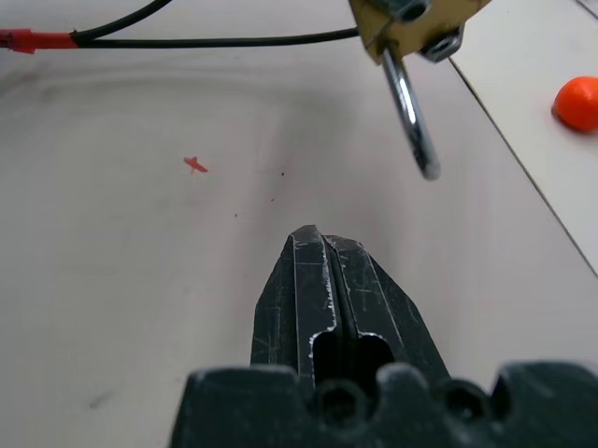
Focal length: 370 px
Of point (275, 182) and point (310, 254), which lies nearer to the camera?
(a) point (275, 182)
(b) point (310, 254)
(b)
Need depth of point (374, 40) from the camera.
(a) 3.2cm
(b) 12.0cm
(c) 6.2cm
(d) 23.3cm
(b)
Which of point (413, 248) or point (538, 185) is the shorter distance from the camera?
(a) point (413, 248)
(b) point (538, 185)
(a)
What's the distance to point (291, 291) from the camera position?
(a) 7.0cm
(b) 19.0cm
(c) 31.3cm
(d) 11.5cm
(a)
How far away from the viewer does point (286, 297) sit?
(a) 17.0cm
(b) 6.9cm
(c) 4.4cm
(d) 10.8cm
(b)
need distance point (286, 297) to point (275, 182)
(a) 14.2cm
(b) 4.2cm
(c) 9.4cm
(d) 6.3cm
(a)
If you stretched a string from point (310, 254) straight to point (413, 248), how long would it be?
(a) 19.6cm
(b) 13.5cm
(b)
